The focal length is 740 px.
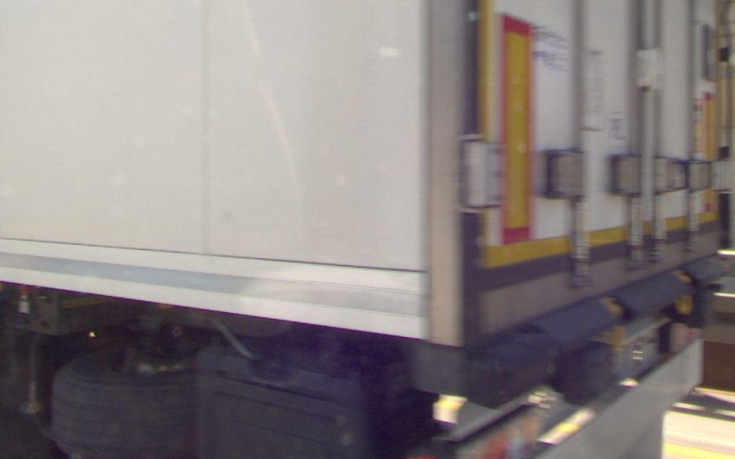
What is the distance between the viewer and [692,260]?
2.38 meters

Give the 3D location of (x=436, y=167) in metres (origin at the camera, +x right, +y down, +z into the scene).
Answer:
(0.15, -0.13, 1.64)

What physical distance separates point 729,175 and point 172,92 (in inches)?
75.8

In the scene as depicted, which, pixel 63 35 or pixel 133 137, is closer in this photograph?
pixel 133 137

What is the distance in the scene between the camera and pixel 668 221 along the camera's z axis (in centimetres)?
208

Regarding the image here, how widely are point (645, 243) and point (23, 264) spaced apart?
81.9 inches

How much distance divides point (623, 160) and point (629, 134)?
2.5 inches

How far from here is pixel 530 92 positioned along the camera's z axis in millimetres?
1450

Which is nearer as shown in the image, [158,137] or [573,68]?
[573,68]

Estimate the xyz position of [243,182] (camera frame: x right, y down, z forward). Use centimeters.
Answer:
(-35, -13, 217)

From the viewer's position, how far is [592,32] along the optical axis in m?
1.58

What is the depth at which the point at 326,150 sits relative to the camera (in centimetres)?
196

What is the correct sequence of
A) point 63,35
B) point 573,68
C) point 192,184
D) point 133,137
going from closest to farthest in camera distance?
1. point 573,68
2. point 192,184
3. point 133,137
4. point 63,35

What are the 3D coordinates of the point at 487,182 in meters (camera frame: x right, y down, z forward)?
(0.25, -0.10, 1.54)

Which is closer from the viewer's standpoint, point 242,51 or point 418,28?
point 418,28

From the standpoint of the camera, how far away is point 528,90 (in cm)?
160

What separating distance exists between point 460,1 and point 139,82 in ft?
4.11

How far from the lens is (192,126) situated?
7.49 feet

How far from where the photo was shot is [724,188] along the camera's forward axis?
8.57 ft

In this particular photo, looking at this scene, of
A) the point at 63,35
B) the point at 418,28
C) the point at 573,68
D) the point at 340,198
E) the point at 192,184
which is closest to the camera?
the point at 573,68

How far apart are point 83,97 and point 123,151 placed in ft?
0.88

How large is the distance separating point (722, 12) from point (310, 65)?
5.22 feet

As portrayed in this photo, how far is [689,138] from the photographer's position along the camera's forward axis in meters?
2.28
